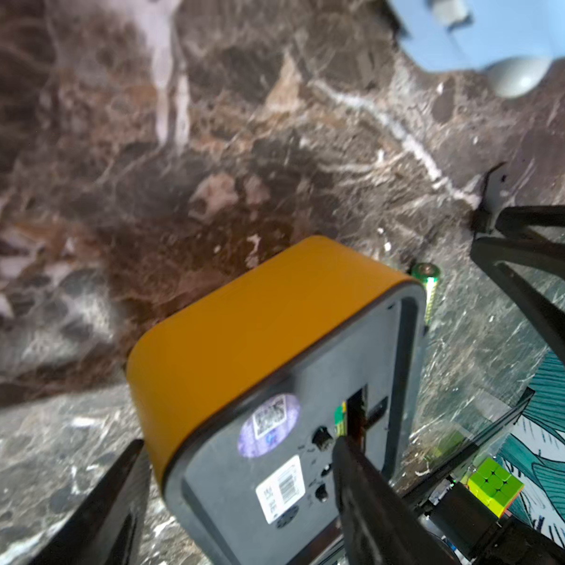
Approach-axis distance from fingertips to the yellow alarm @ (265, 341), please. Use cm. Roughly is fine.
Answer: 1 cm
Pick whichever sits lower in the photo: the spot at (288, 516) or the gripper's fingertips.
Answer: the spot at (288, 516)
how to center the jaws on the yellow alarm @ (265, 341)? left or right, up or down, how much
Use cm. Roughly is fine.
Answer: right 1 cm, up 3 cm
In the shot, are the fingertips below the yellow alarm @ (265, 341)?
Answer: yes
